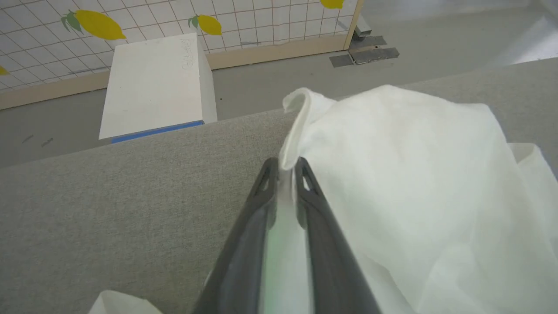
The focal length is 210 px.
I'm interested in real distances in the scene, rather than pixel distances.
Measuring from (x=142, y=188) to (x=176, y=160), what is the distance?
0.111ft

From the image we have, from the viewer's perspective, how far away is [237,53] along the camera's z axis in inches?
26.07

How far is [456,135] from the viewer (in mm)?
168

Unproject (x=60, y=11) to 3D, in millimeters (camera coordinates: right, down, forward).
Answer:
(-486, -307, 444)

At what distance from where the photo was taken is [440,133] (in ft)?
0.55

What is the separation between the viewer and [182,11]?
1.694ft

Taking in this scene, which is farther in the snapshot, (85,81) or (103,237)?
(85,81)

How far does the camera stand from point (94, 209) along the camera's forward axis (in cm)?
16.1

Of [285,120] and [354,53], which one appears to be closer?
[285,120]

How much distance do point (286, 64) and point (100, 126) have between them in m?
0.61

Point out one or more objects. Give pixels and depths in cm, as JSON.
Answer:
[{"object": "lemon-patterned wall", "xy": [100, 24], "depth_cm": 49.3}, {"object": "white box", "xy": [153, 82], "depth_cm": 49.9}]

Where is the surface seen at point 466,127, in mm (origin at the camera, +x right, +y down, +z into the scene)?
(156, -17, 172)

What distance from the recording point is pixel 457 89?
234 millimetres

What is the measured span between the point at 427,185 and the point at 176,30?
648 mm

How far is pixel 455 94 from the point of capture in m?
0.23

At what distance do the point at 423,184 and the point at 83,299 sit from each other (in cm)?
24.4

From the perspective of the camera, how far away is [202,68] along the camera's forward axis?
0.56 meters

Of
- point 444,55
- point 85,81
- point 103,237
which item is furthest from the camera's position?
point 444,55
